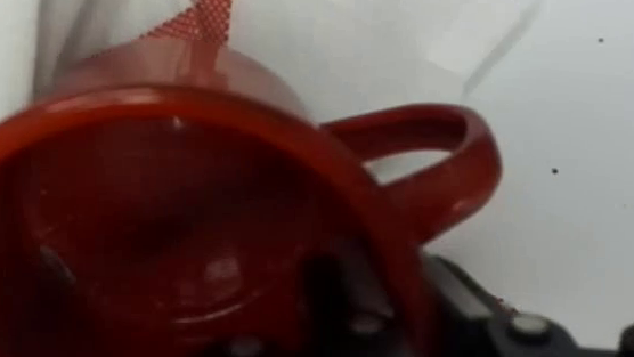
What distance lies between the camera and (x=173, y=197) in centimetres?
20.9

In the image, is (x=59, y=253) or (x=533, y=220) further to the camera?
(x=533, y=220)

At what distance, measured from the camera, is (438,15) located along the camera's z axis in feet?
0.791

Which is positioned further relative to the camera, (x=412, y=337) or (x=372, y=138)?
(x=372, y=138)

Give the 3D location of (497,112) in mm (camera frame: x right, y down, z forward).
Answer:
(56, -21, 271)

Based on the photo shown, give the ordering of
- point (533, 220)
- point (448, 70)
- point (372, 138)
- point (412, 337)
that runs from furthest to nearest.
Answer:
1. point (533, 220)
2. point (448, 70)
3. point (372, 138)
4. point (412, 337)

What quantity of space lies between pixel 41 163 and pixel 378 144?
8.2cm

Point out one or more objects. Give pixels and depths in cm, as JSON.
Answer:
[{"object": "red mug", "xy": [143, 229], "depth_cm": 21.0}]

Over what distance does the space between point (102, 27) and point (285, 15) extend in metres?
0.049

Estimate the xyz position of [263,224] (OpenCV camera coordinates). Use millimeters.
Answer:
(-14, 12, 212)

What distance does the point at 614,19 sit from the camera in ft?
0.857

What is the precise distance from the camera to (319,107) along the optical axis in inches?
9.27

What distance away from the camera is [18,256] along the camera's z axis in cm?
19.5

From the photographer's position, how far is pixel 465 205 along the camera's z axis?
16.4 cm

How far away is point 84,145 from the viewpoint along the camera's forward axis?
0.202 metres

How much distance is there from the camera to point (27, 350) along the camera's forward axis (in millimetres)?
184

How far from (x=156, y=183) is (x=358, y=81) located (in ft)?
0.215

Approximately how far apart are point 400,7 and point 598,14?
0.208ft
